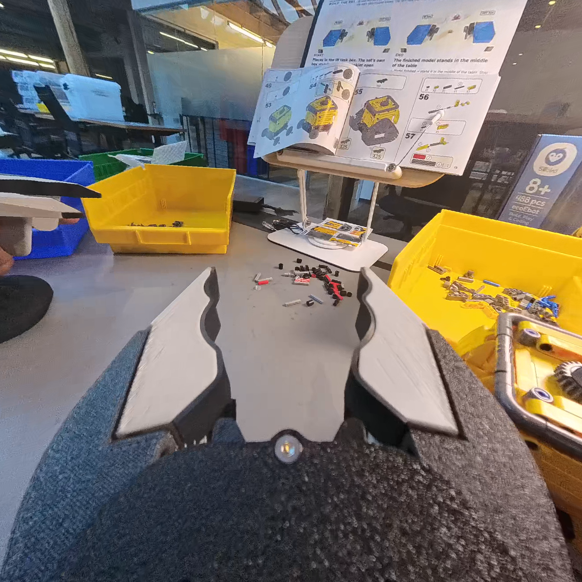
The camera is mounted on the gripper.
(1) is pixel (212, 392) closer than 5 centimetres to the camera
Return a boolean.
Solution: false
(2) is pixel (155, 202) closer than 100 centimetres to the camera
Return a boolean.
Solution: true
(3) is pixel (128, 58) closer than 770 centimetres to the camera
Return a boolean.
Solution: true
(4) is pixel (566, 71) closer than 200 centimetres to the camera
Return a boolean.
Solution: true
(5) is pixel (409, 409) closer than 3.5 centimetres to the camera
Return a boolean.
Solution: false
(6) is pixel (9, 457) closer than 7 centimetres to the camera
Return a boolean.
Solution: false
